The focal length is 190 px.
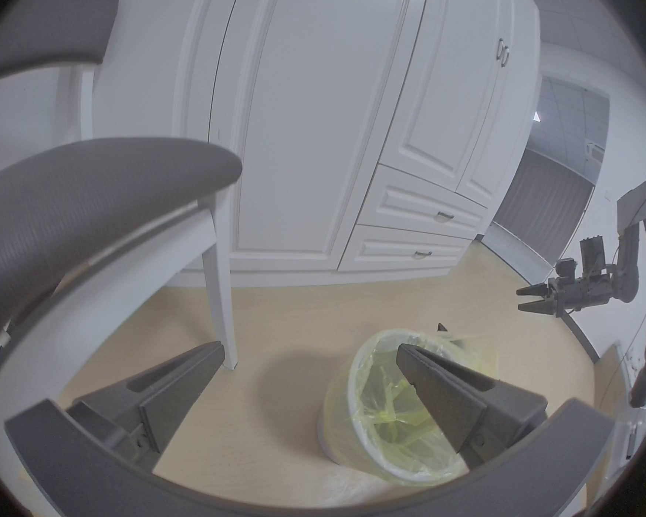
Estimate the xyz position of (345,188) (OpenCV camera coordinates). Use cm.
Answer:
(5.9, -18.0, 47.5)

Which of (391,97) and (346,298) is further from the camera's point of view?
(346,298)

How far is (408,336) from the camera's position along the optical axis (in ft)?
0.98

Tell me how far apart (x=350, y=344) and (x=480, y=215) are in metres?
0.86

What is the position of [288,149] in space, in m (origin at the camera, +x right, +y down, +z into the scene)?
(-0.071, -0.234, 0.370)

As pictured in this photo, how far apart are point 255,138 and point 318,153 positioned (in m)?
0.14

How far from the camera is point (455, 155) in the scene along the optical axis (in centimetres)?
51.9

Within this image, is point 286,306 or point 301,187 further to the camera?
point 286,306

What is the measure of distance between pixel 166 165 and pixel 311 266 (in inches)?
20.96

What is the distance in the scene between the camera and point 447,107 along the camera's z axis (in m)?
0.40

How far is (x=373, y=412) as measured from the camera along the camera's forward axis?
0.28 meters

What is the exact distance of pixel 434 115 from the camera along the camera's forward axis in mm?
410

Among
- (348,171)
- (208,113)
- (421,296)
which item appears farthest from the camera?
(421,296)

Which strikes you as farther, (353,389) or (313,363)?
(313,363)

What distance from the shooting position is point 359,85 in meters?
0.32

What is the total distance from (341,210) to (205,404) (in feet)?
1.86

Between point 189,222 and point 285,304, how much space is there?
48.5 cm

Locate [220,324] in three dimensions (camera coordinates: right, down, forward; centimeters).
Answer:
(-16.1, 10.6, 27.1)

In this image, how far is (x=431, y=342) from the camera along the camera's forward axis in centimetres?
29.7

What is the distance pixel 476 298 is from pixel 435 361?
1.22 meters

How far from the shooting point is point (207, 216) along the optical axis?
0.16 m

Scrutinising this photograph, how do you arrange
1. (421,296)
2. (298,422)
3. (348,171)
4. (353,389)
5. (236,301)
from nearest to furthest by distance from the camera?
(353,389) → (298,422) → (348,171) → (236,301) → (421,296)

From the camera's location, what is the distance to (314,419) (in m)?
0.34
